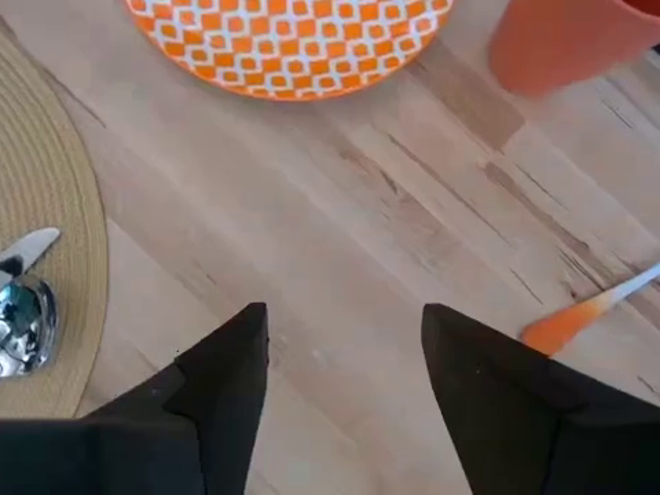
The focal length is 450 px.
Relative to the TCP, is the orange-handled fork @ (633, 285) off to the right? Yes
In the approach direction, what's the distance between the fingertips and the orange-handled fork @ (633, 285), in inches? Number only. 6.0
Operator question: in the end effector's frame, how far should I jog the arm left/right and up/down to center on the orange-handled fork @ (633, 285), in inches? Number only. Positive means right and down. [7.5, 2.4]
